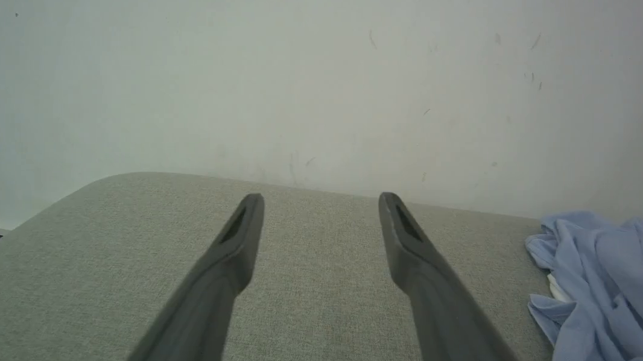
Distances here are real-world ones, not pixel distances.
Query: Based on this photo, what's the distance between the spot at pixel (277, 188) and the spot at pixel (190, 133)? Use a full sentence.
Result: The straight-line distance between the spot at pixel (277, 188) and the spot at pixel (190, 133) is 10.0 in.
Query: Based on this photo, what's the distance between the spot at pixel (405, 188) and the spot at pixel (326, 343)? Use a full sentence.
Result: The straight-line distance between the spot at pixel (405, 188) and the spot at pixel (326, 343) is 16.5 in.
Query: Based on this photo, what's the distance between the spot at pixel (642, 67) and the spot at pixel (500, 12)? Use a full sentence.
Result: The straight-line distance between the spot at pixel (642, 67) and the spot at pixel (500, 12) is 10.8 in.
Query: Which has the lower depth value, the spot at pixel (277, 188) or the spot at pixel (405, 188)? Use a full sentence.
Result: Measured from the camera, the closer of the spot at pixel (277, 188) and the spot at pixel (405, 188) is the spot at pixel (277, 188).
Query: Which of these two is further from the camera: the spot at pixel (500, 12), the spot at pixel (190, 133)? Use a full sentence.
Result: Out of the spot at pixel (500, 12) and the spot at pixel (190, 133), the one further from the camera is the spot at pixel (190, 133).
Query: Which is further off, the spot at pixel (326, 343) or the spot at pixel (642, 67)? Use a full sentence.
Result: Between the spot at pixel (326, 343) and the spot at pixel (642, 67), the object deeper in the scene is the spot at pixel (642, 67).
